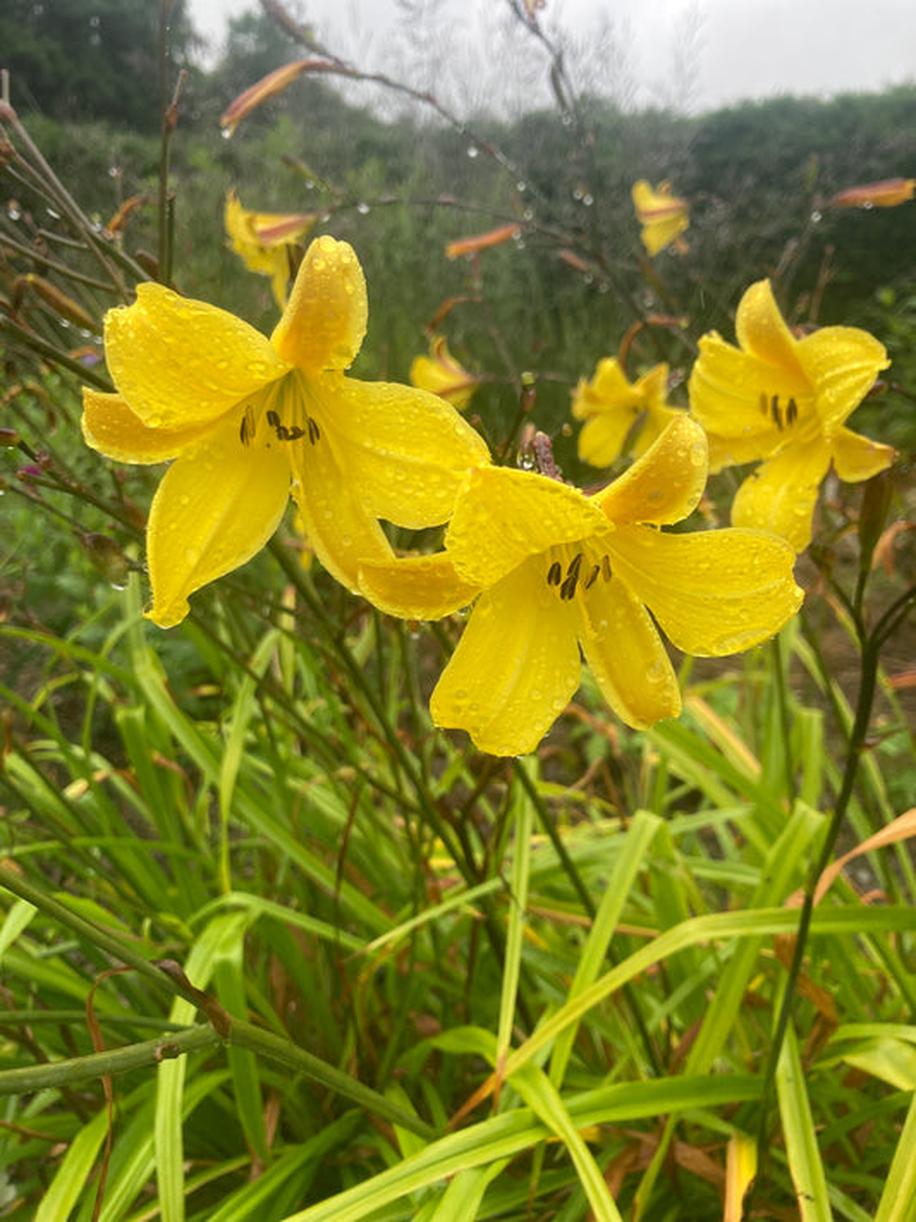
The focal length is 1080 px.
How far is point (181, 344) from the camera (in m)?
0.231
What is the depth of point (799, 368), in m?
0.327
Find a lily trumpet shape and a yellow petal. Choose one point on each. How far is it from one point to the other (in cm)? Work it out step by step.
Lily trumpet shape: at (586, 593), depth ≈ 26.2 cm
Yellow petal: at (212, 516), depth ≈ 26.1 cm
Offset across the image ≈ 9.2 cm
Depth offset = 26.2 − 26.1 = 0.1 cm
Distance = √(offset across the image² + depth offset²) = √(9.2² + 0.1²) = 9.2 cm
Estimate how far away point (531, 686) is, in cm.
25.4
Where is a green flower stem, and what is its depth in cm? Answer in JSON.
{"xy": [812, 887], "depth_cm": 28.7}
